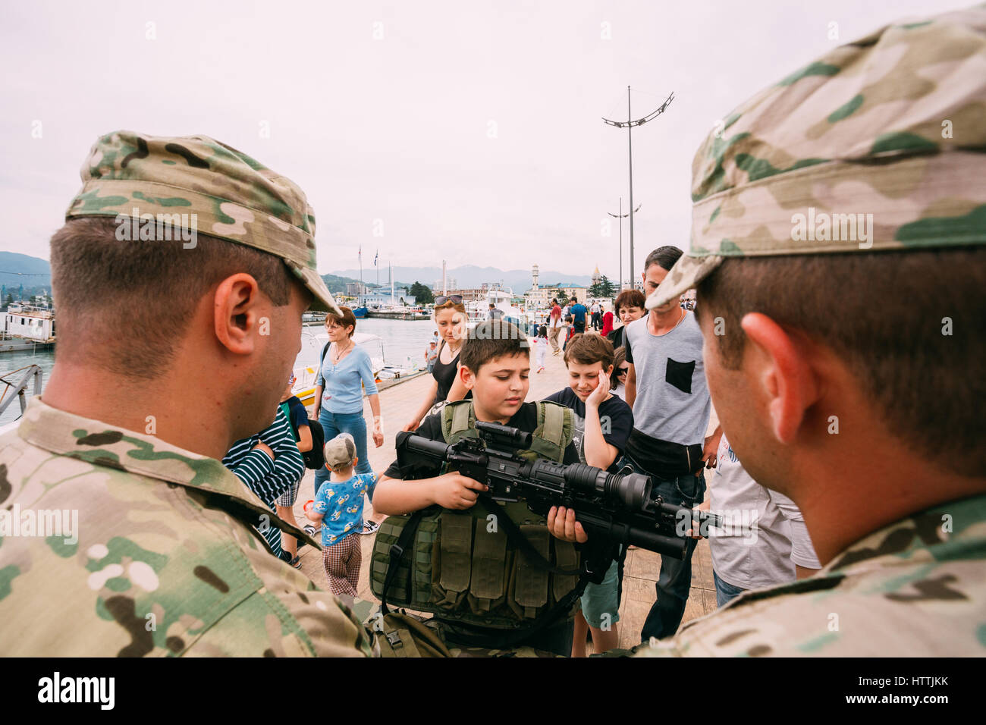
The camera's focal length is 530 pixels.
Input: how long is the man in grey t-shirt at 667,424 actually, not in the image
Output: 151.2cm
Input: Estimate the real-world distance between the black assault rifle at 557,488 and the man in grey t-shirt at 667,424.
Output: 99.8cm
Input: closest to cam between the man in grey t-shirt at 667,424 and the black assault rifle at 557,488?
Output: The black assault rifle
